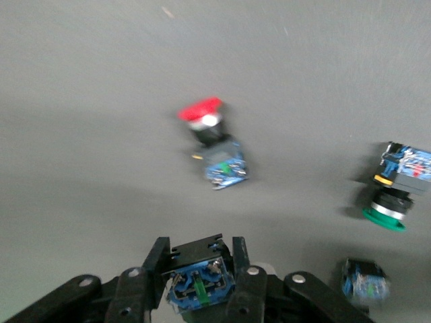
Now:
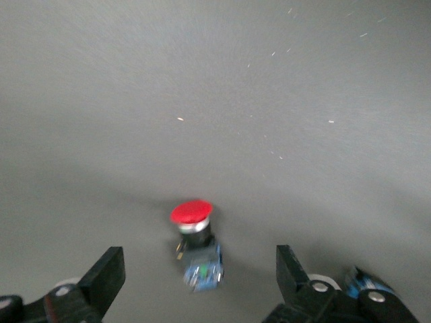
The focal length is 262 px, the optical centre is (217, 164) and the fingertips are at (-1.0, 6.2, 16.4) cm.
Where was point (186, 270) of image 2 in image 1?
[206, 169]
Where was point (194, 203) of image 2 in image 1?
[201, 101]
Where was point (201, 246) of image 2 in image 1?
[216, 142]
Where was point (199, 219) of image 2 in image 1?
[209, 113]
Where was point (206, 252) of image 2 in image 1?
[223, 147]
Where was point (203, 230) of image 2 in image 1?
[215, 126]
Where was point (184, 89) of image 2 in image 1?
out of view
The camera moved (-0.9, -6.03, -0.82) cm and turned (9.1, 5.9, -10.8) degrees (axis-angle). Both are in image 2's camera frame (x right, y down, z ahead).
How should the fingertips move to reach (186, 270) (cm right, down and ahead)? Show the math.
Match in image 1: (206, 169)
Lens distortion: small
Corrected for the turn = (206, 169) rotated by (-9.1, -5.9, 10.8) degrees = (174, 206)
Disparity in y = 206 - 270 = -64 px
Pixels from centre = 206 - 164 = 42 px
Depth = (focal length × move down - pixels from centre × move ahead) / disparity = (262 × (-6.03) - 42 × (-0.82)) / (-64) = (-1579.86 - (-34.44)) / (-64) = -1545.42 / (-64) = 24.1 cm
Right of the camera = (x - centre x) × depth / focal length = (186 - 217) × 24.1 / 262 = -2.9 cm
Down from the camera = (y - centre y) × depth / focal length = (270 - 164) × 24.1 / 262 = 9.8 cm
From the fingertips = (right, down, depth) - fingertips = (-2.9, 9.8, 24.1) - (-1.0, 6.2, 16.4) = (-1.9, 3.6, 7.7) cm
Would the fingertips close on that exact spot? no
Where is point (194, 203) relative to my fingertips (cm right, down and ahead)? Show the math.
Match in image 1: (201, 101)
Lens distortion: small
Corrected for the turn = (201, 101) rotated by (-9.1, -5.9, 10.8) degrees = (183, 139)
Disparity in y = 139 - 203 = -64 px
Pixels from centre = 139 - 164 = -25 px
Depth = (focal length × move down - pixels from centre × move ahead) / disparity = (262 × (-6.03) - (-25) × (-0.82)) / (-64) = (-1579.86 - 20.5) / (-64) = -1600.36 / (-64) = 25.0 cm
Right of the camera = (x - centre x) × depth / focal length = (194 - 217) × 25.0 / 262 = -2.2 cm
Down from the camera = (y - centre y) × depth / focal length = (203 - 164) × 25.0 / 262 = 3.7 cm
From the fingertips = (right, down, depth) - fingertips = (-2.2, 3.7, 25.0) - (-1.0, 6.2, 16.4) = (-1.2, -2.5, 8.6) cm
Would the fingertips close on that exact spot? no
